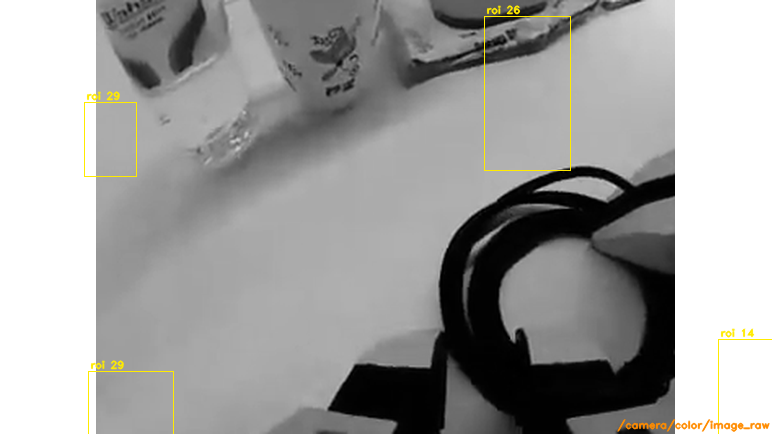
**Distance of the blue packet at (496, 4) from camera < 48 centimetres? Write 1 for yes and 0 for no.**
1

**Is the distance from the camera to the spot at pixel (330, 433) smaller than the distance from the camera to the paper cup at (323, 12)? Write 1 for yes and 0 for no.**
1

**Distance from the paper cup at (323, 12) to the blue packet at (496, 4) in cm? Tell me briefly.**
That's roughly 15.6 centimetres.

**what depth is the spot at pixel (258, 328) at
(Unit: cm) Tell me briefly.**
The camera is 13.5 centimetres from the spot at pixel (258, 328).

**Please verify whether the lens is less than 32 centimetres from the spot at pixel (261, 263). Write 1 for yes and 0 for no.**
1

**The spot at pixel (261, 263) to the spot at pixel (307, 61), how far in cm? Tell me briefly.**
About 9.3 centimetres.

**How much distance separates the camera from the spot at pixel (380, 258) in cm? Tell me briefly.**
It's about 14.5 centimetres away.

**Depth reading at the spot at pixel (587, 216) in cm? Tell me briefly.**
13.6 centimetres.

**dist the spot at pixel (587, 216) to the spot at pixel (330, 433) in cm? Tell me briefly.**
It comes to 13.6 centimetres.

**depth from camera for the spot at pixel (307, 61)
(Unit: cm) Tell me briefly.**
The spot at pixel (307, 61) sits about 14.7 centimetres away.

